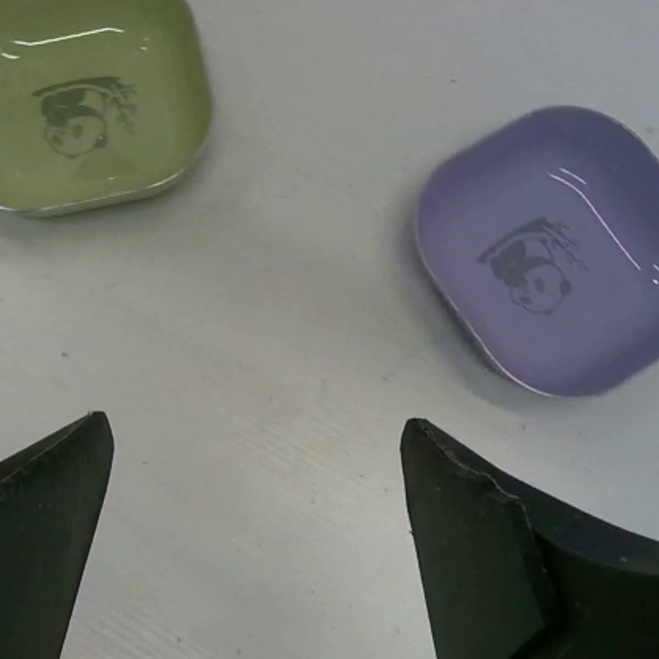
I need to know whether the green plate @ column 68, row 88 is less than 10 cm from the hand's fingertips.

Nope.

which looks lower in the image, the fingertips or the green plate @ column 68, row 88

The fingertips.

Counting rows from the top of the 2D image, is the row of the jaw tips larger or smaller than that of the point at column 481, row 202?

Larger.

